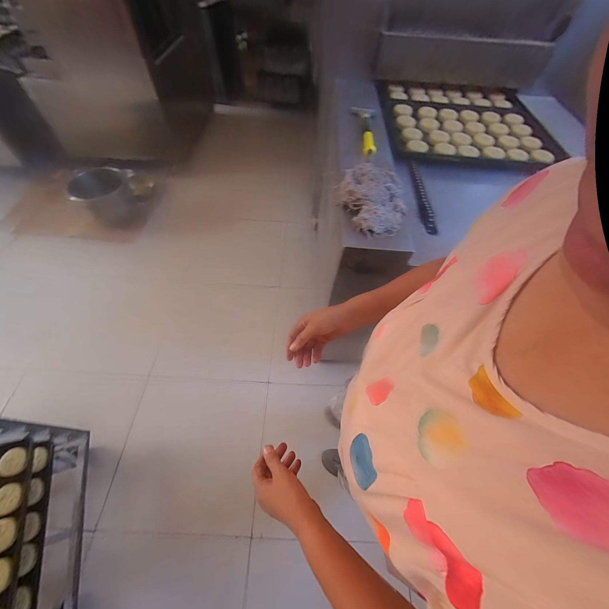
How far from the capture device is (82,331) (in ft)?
4.726

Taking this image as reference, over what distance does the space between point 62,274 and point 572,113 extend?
2.808 m

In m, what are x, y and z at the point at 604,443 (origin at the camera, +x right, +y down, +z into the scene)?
(0.136, 0.063, 0.120)

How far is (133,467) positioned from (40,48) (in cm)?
230.7

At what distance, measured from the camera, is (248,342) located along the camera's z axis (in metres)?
1.707

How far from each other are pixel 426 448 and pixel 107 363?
1.622 meters

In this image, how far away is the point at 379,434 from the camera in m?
0.251

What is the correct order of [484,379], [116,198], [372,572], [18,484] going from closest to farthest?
1. [484,379]
2. [372,572]
3. [18,484]
4. [116,198]

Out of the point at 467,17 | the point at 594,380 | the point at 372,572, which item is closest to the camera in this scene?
the point at 594,380

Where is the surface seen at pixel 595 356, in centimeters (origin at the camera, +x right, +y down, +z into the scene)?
(14.9, 2.7, 13.5)

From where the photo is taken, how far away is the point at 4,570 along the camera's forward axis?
2.253 feet

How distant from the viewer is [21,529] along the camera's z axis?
2.491 feet

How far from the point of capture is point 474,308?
0.234m

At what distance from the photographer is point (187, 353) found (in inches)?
61.11

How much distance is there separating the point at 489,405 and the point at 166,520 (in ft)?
4.487

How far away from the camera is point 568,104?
3.811ft

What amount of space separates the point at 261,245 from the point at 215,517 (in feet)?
5.543

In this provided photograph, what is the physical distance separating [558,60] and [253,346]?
79.26 inches

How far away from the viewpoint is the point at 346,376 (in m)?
1.323

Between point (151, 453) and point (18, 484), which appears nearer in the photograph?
point (18, 484)

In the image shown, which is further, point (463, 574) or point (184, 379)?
point (184, 379)

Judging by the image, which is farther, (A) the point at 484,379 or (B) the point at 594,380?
(A) the point at 484,379

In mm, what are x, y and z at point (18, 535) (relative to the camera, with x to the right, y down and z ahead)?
(-815, 657, 749)
